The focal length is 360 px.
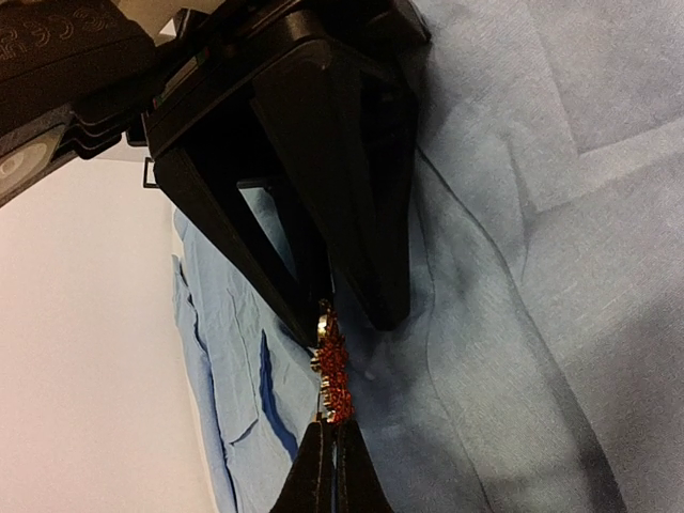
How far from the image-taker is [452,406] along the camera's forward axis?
0.321ft

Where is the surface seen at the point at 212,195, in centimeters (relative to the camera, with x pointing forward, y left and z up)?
(10.4, 3.6, 1.6)

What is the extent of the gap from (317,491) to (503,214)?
7.7 cm

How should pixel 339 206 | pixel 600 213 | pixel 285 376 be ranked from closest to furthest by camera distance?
pixel 600 213
pixel 339 206
pixel 285 376

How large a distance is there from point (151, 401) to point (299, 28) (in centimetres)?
64.8

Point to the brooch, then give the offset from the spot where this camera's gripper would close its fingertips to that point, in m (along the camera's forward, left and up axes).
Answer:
[333,372], offset (0.006, -0.001, 0.018)

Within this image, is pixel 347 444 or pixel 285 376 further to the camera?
pixel 285 376

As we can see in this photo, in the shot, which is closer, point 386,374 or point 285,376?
point 386,374

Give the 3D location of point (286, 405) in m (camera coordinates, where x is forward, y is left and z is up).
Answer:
(0.188, 0.025, -0.086)

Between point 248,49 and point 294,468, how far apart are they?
0.10 meters

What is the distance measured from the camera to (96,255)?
65.2 cm

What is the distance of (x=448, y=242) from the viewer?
0.10 meters

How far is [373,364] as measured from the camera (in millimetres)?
131

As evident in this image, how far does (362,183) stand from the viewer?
3.42 inches

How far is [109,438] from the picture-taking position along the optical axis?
47.1 cm

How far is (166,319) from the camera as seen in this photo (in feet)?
2.14

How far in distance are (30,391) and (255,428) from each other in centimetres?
50.9

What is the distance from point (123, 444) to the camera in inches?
18.83
